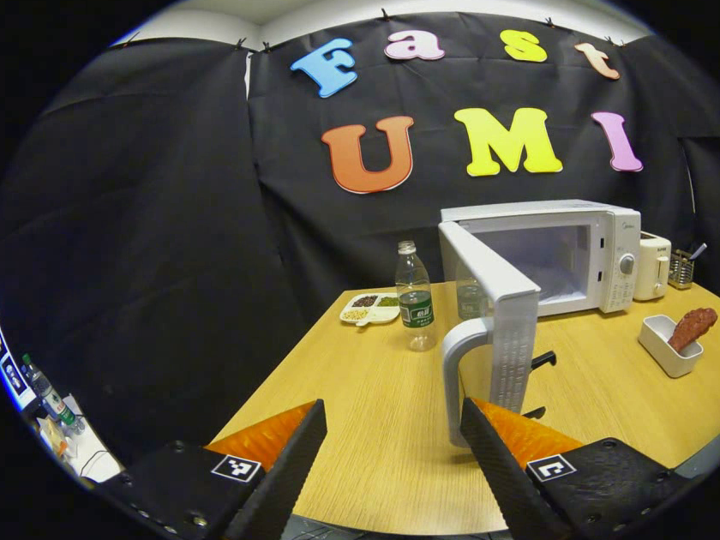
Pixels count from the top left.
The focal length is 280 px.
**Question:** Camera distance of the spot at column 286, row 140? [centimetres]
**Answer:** 82.6

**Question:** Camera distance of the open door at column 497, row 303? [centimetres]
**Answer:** 12.9

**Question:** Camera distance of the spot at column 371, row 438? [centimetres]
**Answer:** 28.7

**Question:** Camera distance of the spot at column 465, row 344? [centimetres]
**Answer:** 15.8

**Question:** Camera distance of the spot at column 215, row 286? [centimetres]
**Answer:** 73.2

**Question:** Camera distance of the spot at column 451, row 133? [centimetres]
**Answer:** 73.1

